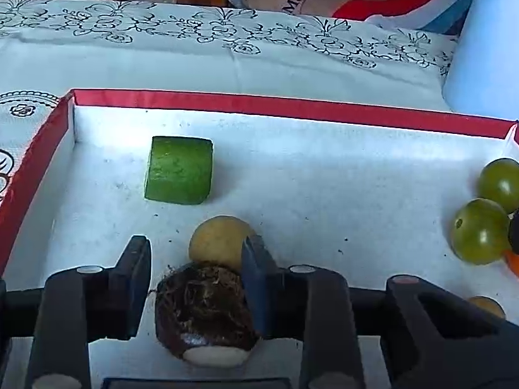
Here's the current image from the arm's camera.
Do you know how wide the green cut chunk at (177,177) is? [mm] Close to 30 millimeters.
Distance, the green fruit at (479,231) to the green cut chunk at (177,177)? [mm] 152 millimeters or so.
